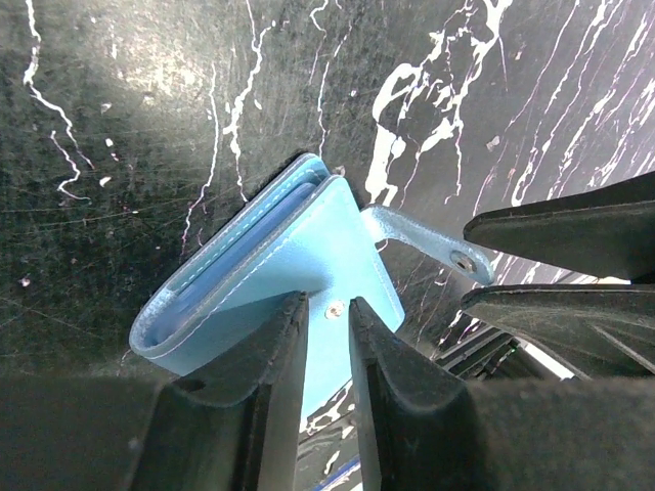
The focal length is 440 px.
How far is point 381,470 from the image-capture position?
0.062 m

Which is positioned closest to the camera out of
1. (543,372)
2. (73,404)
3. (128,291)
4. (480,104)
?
(73,404)

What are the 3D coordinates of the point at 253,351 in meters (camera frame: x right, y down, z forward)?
(-0.016, 0.022, 0.093)

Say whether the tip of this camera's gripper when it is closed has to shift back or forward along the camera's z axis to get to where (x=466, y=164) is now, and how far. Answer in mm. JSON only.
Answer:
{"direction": "forward", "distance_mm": 53}

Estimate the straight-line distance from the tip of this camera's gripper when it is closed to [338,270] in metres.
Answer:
0.012

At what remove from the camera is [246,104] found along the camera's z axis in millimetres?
112

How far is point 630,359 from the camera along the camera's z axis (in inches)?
5.64

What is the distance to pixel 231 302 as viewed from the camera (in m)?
0.123

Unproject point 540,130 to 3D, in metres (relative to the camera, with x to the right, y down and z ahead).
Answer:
(0.115, -0.062, 0.235)

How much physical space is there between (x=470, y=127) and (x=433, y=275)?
92 millimetres

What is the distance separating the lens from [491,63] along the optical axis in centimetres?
17.1

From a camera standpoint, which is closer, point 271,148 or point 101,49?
point 101,49

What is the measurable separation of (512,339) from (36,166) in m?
0.468

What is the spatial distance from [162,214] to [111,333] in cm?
3.9

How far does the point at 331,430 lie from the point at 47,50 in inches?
10.82

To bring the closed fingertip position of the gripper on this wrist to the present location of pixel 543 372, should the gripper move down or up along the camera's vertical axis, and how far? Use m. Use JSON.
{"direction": "down", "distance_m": 0.110}

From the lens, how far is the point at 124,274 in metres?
0.116

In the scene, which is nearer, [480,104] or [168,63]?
[168,63]

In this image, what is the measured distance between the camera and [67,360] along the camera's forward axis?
12.0cm

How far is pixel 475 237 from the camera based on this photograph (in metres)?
0.160

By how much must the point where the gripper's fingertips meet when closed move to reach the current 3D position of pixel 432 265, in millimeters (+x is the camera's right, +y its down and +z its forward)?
(58, -8, 92)

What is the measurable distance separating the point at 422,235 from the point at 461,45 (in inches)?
2.65

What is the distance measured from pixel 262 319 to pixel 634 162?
427 millimetres

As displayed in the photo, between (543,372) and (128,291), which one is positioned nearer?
(128,291)

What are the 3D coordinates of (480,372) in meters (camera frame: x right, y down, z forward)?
(0.155, 0.129, 0.444)

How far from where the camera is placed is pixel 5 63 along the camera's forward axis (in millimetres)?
77

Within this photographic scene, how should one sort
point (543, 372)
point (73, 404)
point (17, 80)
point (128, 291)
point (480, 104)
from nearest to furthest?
point (73, 404) < point (17, 80) < point (128, 291) < point (480, 104) < point (543, 372)
